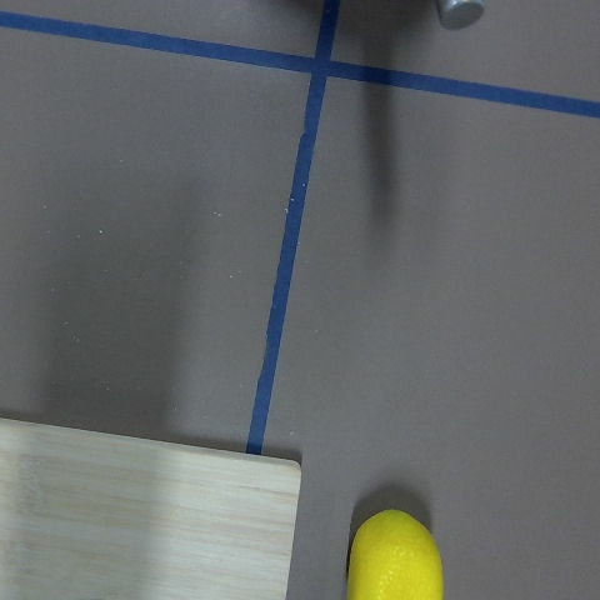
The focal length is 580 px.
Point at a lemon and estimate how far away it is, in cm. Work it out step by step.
Pixel: (395, 559)
Edges: (350, 555), (439, 555)
Span in the image = 439 - 350 = 89 px
Actual span ≈ 5.1 cm
Distance from the camera = focal length · actual span / span in the image = 580 · 5.1 / 89 = 33.2 cm
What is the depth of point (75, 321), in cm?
38.2
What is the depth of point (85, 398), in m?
0.381
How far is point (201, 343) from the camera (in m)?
0.378
